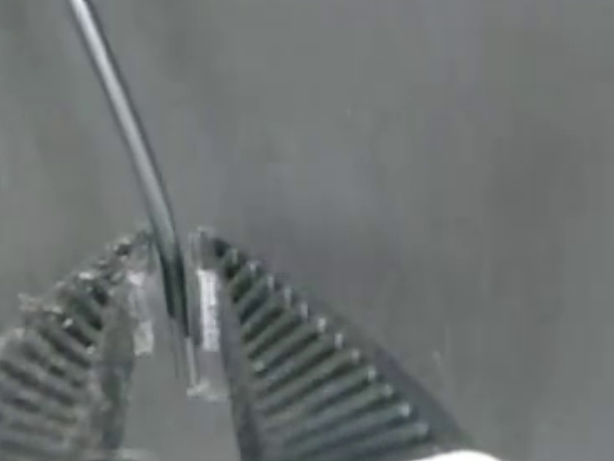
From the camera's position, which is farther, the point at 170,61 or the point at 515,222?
the point at 515,222

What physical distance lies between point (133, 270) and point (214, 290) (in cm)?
1.3

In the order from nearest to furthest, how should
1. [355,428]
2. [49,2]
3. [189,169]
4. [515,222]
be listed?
[355,428] < [49,2] < [189,169] < [515,222]

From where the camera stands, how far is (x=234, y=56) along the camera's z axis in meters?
0.141

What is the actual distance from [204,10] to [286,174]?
37 mm

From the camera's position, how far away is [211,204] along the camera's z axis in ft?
0.507

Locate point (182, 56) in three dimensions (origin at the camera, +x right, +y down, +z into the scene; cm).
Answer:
(-2.3, -3.2, 13.9)

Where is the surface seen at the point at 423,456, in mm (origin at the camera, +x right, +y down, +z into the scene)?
(12, 24, 85)

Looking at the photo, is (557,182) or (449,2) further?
(557,182)

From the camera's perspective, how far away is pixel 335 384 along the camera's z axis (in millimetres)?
95

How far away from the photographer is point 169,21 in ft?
0.443

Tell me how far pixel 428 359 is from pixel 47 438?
0.113 meters

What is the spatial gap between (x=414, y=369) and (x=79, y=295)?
9.9cm

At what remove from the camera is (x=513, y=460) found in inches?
8.10

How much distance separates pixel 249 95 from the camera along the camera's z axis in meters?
0.145

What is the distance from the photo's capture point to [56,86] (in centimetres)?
13.7

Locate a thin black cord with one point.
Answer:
[81, 14]

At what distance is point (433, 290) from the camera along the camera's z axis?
0.575ft
